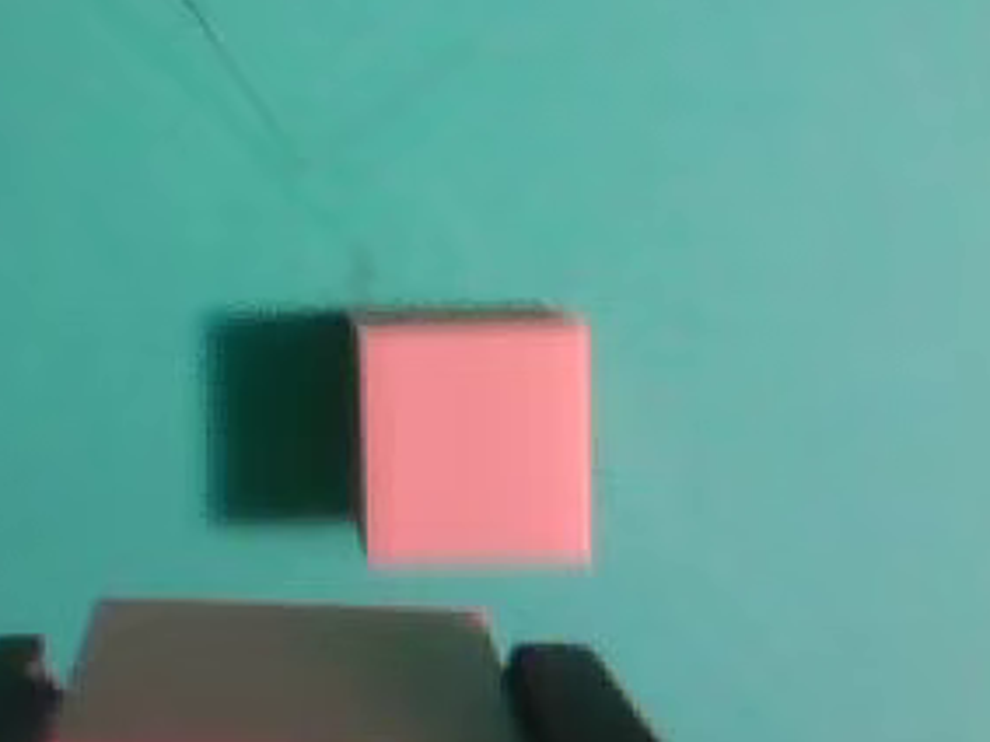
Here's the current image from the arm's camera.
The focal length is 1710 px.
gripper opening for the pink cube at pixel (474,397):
31 millimetres
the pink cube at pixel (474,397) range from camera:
233 millimetres
